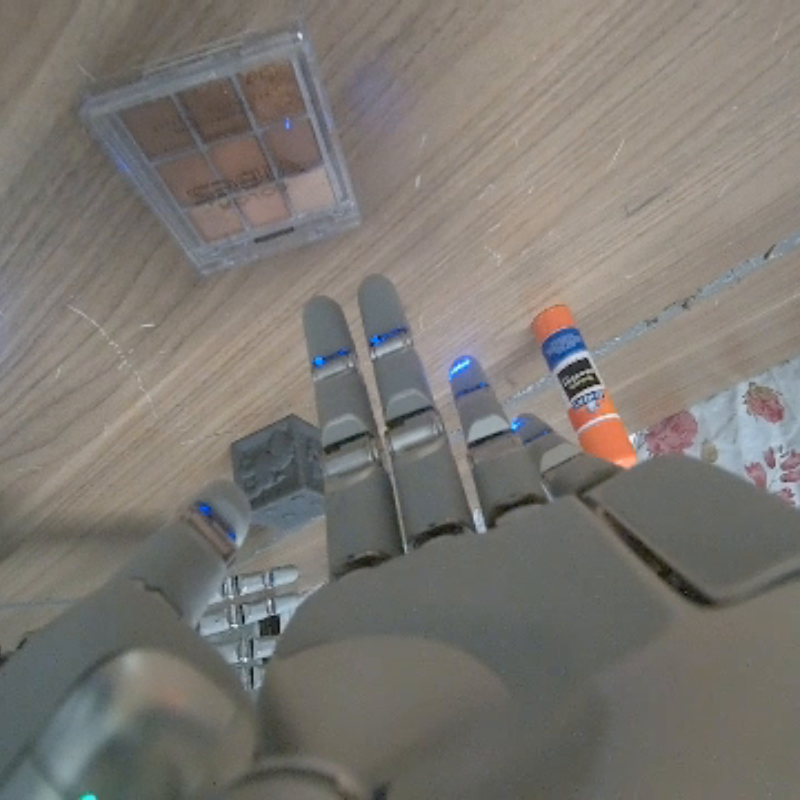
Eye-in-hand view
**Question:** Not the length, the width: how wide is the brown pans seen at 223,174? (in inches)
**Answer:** 2.2 inches.

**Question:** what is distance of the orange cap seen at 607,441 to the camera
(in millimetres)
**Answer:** 290 millimetres.

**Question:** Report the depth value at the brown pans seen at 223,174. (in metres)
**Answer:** 0.180 metres.

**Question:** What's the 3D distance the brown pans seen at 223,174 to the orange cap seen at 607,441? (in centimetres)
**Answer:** 23.1 centimetres.

